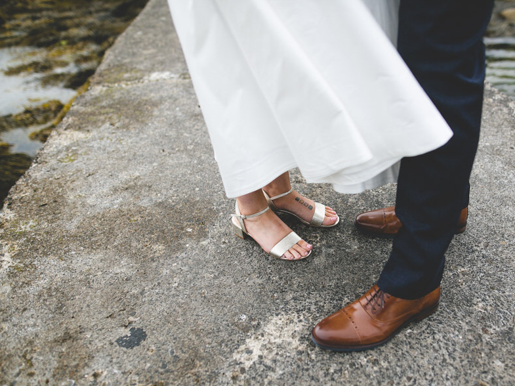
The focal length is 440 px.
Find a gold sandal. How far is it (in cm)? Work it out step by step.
Location: (277, 246)
Endpoints: (230, 214), (306, 257)
Size in the image = sqrt((306 - 230)^2 + (257 - 214)^2) = 87 px
Actual size: about 20.7 cm
Distance = focal length * actual size / size in the image = 440 * 20.7 / 87 = 104.7 cm
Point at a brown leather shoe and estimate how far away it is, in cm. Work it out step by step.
Location: (370, 320)
Endpoints: (311, 339), (439, 297)
Size in the image = sqrt((439 - 311)^2 + (339 - 297)^2) = 135 px
Actual size: about 26.2 cm
Distance = focal length * actual size / size in the image = 440 * 26.2 / 135 = 85.4 cm
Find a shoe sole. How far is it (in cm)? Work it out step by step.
Location: (384, 341)
Endpoints: (320, 347), (438, 307)
Size in the image = sqrt((438 - 320)^2 + (347 - 307)^2) = 125 px
Actual size: about 25.4 cm
Distance = focal length * actual size / size in the image = 440 * 25.4 / 125 = 89.4 cm
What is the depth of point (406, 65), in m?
0.698
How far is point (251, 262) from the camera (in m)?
1.048
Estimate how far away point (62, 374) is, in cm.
83.5
